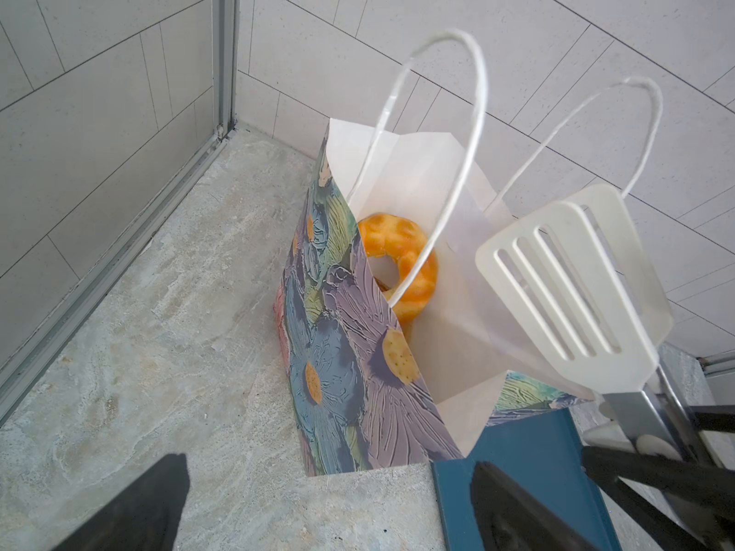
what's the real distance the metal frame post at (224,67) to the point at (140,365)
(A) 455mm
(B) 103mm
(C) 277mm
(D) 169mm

(A)

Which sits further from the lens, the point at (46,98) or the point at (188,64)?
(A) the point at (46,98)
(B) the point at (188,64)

(B)

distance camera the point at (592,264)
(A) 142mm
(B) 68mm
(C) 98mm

(A)

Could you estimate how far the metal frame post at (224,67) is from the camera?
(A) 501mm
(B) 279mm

(A)

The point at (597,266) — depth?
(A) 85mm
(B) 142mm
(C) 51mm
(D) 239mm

(B)

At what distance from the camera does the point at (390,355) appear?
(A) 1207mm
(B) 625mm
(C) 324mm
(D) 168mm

(D)

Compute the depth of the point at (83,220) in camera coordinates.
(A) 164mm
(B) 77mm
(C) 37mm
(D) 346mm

(D)

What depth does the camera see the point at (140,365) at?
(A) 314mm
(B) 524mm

(A)

